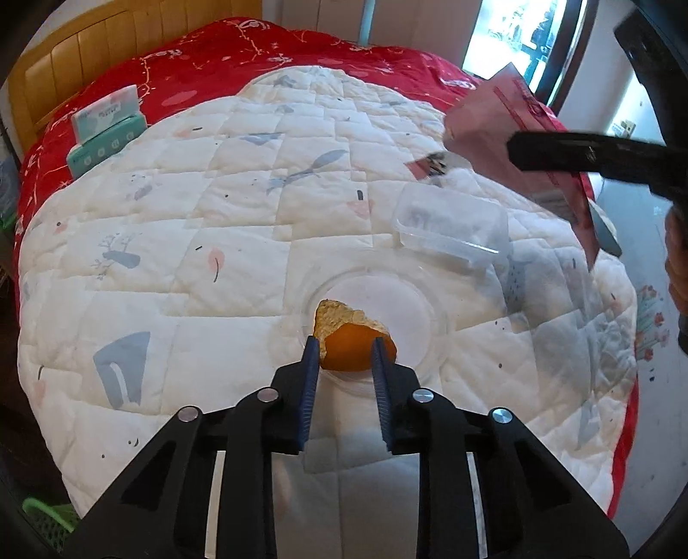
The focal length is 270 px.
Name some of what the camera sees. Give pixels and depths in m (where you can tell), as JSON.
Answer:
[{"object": "white quilt", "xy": [215, 224], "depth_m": 0.192}, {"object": "green basket", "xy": [47, 516]}, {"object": "clear round dish", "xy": [415, 301]}, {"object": "orange peel", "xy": [349, 328], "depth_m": 0.127}, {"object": "clear rectangular plastic box", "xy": [452, 224]}]

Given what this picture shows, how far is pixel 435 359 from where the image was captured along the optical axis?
147mm

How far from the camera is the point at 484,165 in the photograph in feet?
0.372

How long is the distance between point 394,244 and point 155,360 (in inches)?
7.15

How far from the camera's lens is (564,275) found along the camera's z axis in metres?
0.180

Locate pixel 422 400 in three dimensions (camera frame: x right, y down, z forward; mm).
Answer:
(24, 39, 75)

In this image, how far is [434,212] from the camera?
22.7 centimetres

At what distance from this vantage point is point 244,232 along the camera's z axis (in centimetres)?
19.1

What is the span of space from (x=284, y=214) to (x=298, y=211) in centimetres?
1.2

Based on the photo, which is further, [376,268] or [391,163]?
[391,163]

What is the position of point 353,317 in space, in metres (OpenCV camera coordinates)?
(0.004, 0.021, 0.136)

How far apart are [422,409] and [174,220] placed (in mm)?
223

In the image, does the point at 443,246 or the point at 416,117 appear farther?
the point at 416,117

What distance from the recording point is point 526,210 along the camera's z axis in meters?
0.261

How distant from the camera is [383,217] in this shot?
216 mm

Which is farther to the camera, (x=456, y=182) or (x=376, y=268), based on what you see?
(x=456, y=182)

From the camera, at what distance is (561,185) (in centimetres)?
8.8

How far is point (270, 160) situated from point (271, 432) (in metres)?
0.256
